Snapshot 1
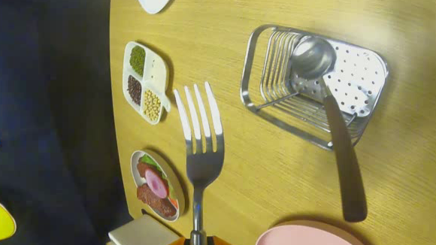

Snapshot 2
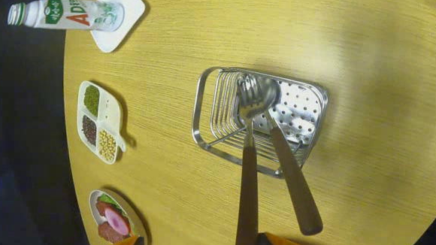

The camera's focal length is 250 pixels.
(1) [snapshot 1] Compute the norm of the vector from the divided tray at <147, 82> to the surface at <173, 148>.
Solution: The Euclidean distance from the divided tray at <147, 82> to the surface at <173, 148> measures 6.4 in.
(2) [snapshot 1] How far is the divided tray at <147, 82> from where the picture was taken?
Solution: The z-distance from the camera to the divided tray at <147, 82> is 18.7 in.
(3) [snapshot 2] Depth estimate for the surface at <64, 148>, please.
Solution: The scene depth at the surface at <64, 148> is 22.6 in.
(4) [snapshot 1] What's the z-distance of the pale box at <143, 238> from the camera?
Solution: The range from the camera to the pale box at <143, 238> is 21.0 in.
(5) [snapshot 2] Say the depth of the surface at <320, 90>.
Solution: The surface at <320, 90> sits 9.6 in from the camera.
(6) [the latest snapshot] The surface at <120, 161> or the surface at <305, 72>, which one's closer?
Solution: In the comparison between the surface at <305, 72> and the surface at <120, 161>, the closer to the camera is the surface at <305, 72>.
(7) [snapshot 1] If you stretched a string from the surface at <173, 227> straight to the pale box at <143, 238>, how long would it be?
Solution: The real-world distance between the surface at <173, 227> and the pale box at <143, 238> is approximately 3.5 in.
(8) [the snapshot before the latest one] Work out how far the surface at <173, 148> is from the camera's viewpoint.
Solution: Looking through the camera, the surface at <173, 148> is about 19.3 in away.
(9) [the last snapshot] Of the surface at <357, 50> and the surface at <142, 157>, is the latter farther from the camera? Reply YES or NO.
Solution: YES.
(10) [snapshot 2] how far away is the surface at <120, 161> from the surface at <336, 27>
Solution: The surface at <336, 27> and the surface at <120, 161> are 18.1 in apart.
